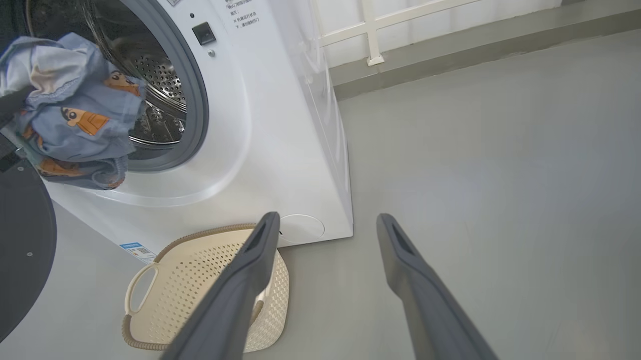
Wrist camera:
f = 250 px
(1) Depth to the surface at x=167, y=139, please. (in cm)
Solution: 49.6
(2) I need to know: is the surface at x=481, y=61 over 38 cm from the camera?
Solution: yes
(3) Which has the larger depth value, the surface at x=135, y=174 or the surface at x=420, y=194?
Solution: surface at x=420, y=194
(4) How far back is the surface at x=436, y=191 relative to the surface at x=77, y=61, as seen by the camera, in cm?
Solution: 30.0
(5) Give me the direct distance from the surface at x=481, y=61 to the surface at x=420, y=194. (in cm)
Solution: 70.2
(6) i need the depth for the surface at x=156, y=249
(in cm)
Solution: 59.5
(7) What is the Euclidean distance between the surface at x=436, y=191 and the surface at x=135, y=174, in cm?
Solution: 62.6
